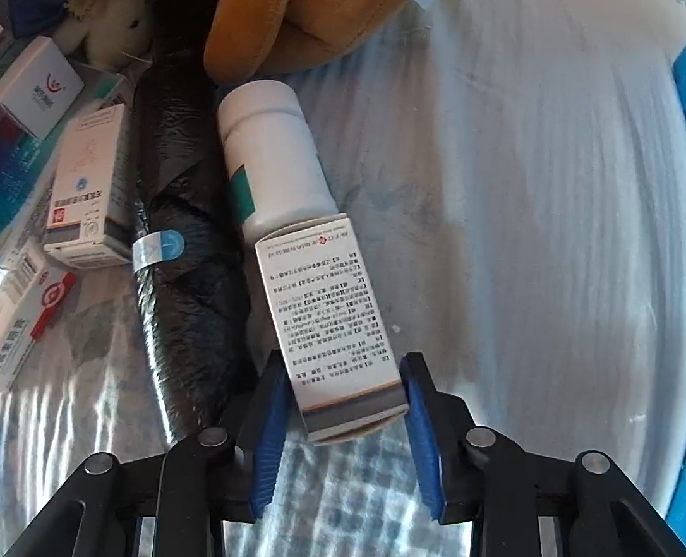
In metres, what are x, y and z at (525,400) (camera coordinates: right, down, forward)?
(0.072, 0.050, 0.138)

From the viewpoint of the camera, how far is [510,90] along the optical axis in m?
0.167

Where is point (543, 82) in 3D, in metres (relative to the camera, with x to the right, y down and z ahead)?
(0.107, -0.102, 0.167)

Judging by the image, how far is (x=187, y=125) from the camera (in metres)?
0.134

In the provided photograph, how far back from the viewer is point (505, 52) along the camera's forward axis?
172 millimetres

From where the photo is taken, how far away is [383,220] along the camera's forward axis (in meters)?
0.156

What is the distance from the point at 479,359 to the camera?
0.142 metres

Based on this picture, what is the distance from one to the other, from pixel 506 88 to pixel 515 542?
0.192m

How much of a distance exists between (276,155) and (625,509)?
138 millimetres

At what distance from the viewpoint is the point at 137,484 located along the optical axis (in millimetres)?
60

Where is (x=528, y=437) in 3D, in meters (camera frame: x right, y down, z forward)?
(0.074, 0.066, 0.135)

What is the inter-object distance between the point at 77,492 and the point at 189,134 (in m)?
0.126

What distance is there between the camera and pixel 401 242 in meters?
0.153

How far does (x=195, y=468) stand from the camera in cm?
6.2

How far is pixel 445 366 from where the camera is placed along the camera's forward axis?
143 millimetres
